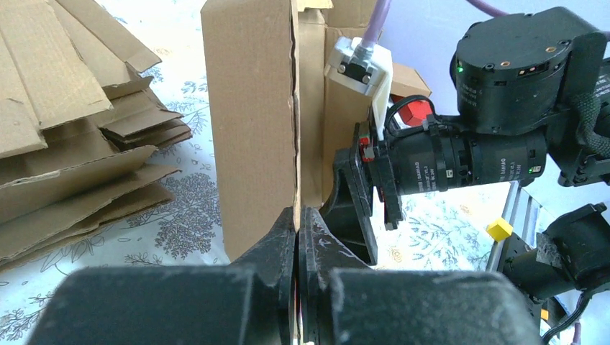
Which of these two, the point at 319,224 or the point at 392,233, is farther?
the point at 392,233

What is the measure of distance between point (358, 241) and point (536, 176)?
13.8cm

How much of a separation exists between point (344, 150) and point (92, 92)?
206 mm

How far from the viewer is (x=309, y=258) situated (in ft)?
0.27

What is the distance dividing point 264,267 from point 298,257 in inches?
0.93

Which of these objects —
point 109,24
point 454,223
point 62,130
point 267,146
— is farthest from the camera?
point 454,223

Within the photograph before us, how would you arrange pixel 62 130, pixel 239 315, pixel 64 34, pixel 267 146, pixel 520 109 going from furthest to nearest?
pixel 64 34, pixel 62 130, pixel 520 109, pixel 267 146, pixel 239 315

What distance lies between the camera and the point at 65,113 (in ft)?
0.73

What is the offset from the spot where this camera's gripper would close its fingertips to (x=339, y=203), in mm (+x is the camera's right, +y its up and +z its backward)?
(27, -2, -83)

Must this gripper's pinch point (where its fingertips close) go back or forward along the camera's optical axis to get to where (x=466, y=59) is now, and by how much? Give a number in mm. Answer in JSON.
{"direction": "forward", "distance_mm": 28}

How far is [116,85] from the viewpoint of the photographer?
0.902ft

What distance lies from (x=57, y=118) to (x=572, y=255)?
0.54 meters

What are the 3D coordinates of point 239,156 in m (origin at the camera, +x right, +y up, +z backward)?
(-0.038, 0.011, -0.176)

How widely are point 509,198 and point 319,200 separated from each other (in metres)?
0.51

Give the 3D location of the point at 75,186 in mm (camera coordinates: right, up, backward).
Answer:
(-153, -7, -203)

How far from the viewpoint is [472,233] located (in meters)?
0.49

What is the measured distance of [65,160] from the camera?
9.39 inches

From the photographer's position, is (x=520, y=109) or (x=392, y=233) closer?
(x=520, y=109)

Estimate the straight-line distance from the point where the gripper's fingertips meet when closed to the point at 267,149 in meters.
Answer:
0.04

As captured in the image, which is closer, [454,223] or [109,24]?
[109,24]

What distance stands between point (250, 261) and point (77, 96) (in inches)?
9.62

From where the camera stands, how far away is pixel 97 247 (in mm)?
236

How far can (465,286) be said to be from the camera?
0.104 feet

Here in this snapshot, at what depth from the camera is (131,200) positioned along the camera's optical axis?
0.23m

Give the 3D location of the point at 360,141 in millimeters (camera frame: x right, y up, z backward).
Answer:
(38, 24, -222)

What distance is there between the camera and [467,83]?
18.4 centimetres

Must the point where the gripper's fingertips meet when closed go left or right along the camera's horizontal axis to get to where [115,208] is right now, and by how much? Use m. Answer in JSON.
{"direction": "left", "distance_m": 0.137}
